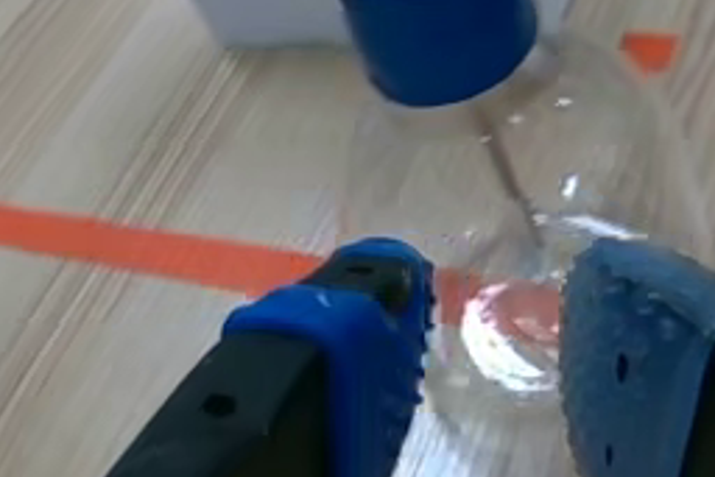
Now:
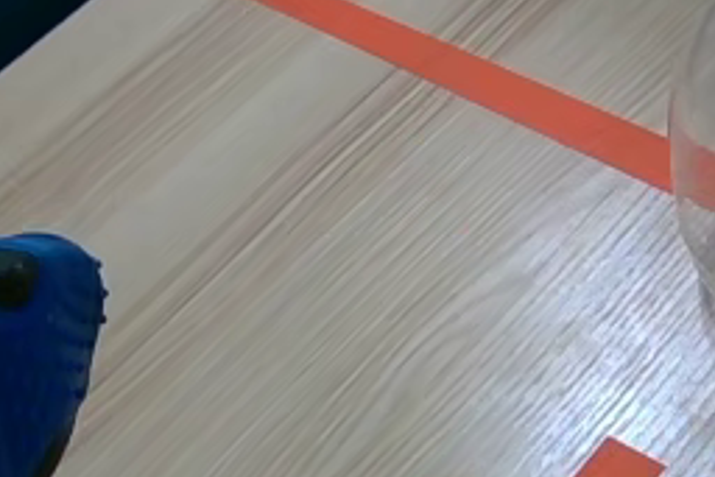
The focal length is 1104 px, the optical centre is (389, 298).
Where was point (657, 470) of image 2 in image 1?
out of view
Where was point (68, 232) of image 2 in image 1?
out of view
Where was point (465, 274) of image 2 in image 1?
hidden
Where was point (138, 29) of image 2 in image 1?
out of view
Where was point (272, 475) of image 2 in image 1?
out of view
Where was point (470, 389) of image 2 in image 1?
out of view
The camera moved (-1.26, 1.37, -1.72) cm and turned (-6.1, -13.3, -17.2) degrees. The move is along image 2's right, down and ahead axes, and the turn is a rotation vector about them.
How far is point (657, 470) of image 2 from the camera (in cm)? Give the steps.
Same point in image 1: out of view, so can't triangulate
Estimated depth ~ 30.6 cm
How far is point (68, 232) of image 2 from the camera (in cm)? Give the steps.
Same point in image 1: out of view, so can't triangulate
Estimated depth ~ 45.5 cm
